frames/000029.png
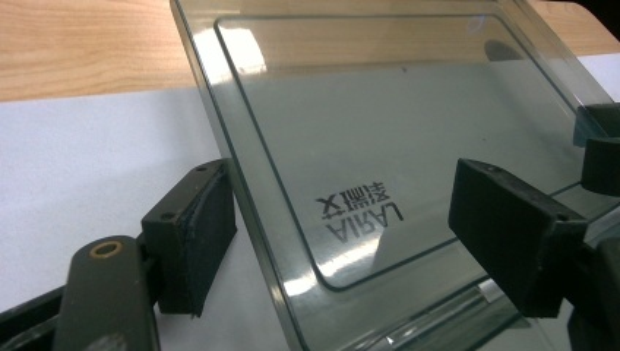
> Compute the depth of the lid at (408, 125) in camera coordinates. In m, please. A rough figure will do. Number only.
0.15
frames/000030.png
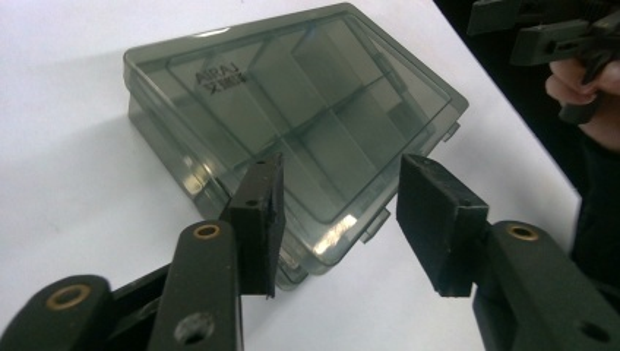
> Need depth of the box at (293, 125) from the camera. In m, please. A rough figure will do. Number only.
0.20
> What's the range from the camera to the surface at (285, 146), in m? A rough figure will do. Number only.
0.19
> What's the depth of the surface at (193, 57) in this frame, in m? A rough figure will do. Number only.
0.17
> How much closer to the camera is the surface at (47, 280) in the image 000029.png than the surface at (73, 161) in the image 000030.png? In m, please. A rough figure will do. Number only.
0.08
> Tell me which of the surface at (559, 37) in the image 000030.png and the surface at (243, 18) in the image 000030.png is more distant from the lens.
surface at (243, 18) in the image 000030.png
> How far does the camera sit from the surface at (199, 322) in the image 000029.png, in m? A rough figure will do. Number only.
0.09
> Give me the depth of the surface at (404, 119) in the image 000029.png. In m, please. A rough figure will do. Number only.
0.15
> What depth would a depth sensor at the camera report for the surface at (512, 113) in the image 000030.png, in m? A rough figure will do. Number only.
0.49
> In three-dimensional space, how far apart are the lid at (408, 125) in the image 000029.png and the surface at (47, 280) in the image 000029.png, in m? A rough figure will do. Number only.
0.15
